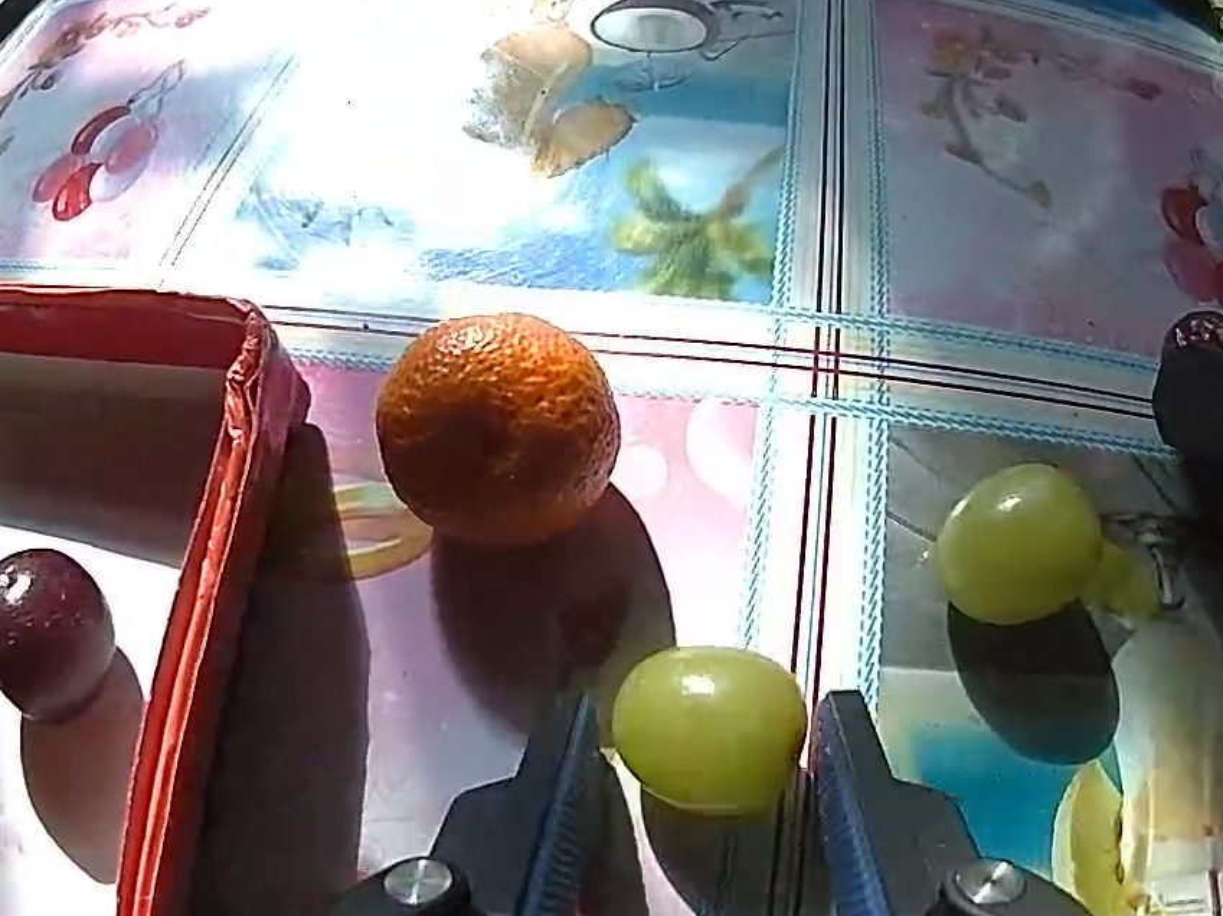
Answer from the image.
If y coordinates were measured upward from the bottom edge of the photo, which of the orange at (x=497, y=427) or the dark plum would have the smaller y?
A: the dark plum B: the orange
A: the dark plum
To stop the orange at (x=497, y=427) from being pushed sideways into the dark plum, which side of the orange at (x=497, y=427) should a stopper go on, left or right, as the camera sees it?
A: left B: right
A: left
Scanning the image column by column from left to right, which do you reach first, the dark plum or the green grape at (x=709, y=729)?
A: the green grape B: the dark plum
B: the dark plum
